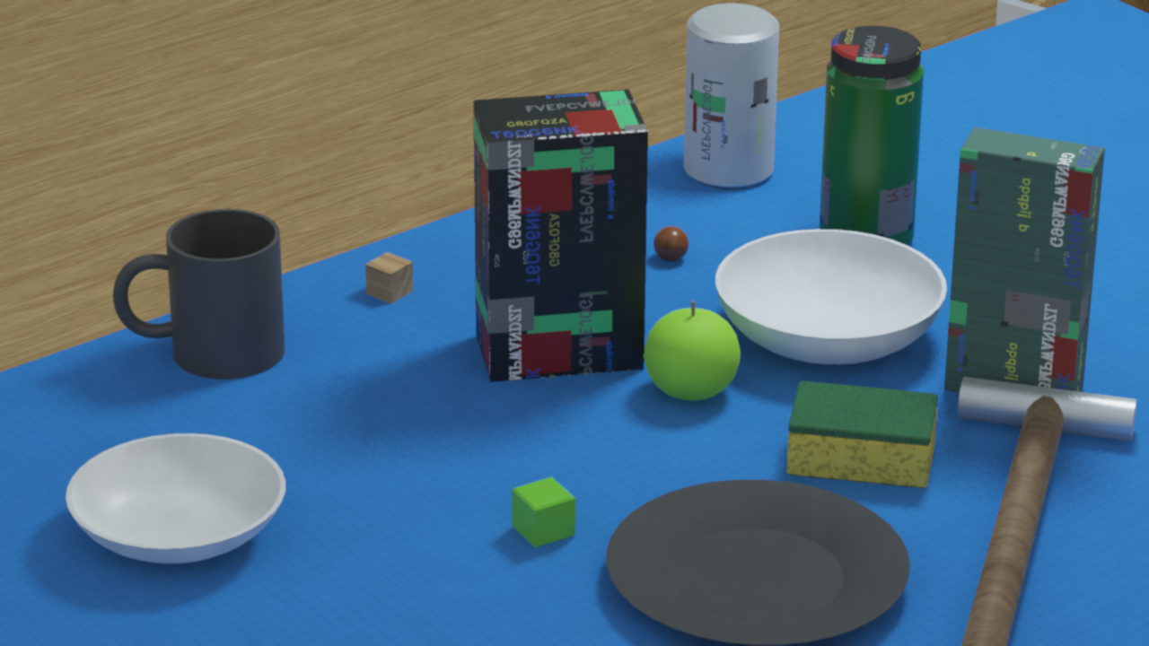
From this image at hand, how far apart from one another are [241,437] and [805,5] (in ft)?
7.459

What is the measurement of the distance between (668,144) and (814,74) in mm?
1625

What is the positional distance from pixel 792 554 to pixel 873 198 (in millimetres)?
393

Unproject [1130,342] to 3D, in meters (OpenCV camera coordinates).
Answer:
(0.371, 0.013, 2.219)

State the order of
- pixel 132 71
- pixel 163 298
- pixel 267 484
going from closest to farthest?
pixel 267 484
pixel 163 298
pixel 132 71

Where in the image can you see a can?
[731, 95]

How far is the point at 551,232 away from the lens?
6.963 ft

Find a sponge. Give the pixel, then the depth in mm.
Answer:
[862,434], 2043 mm

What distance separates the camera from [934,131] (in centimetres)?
250.3

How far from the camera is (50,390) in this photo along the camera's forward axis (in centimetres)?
215.6

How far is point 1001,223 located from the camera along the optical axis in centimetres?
209.2

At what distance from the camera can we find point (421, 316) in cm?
224.6

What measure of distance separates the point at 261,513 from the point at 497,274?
0.239 metres

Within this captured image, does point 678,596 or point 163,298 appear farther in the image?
point 163,298

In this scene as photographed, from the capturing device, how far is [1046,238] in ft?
6.841

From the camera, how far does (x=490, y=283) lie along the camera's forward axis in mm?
2132

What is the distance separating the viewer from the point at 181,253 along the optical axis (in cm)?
213.6

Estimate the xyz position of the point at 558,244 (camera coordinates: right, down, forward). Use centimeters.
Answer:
(-1.0, -5.0, 212.7)

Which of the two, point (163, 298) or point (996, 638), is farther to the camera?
point (163, 298)
